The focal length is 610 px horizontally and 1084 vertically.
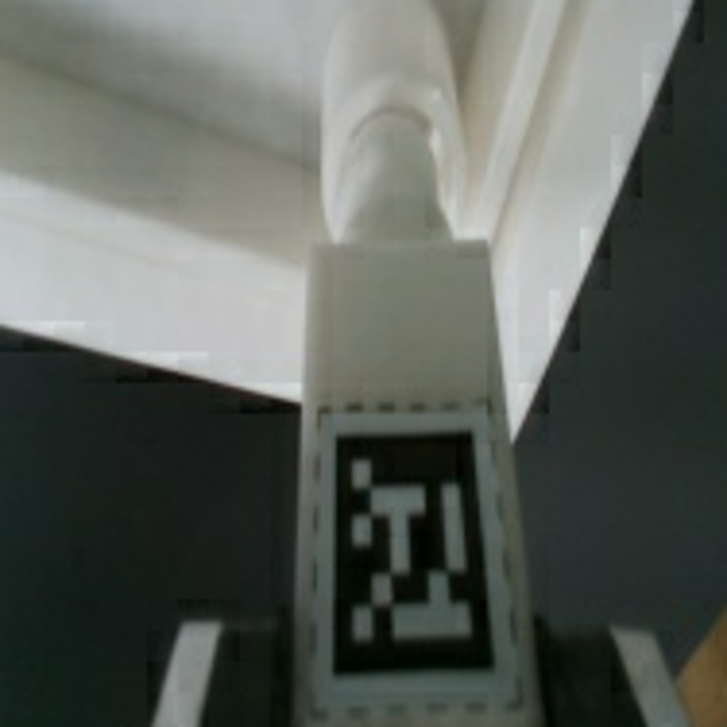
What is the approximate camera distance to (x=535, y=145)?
0.136 m

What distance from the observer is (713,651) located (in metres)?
1.560

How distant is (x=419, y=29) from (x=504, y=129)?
0.076 feet

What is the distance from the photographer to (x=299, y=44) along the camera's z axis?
0.151m

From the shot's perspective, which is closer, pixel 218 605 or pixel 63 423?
pixel 63 423

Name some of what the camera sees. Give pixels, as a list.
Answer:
- leg (407, 462)

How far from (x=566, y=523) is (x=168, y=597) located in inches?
6.27

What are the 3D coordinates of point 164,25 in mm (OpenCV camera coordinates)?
(-48, -46, 148)

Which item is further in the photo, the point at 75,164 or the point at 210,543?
the point at 210,543

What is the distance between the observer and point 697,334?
0.201 meters

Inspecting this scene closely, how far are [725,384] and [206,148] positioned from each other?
0.178 meters

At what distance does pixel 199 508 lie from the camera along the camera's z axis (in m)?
0.225

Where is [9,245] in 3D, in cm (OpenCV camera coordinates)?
(-8.1, -1.5, 14.0)

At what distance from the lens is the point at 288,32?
0.491ft

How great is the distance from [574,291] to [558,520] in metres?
0.100

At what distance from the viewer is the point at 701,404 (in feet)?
0.707

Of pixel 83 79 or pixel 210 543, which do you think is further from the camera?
pixel 210 543

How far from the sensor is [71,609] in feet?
0.811
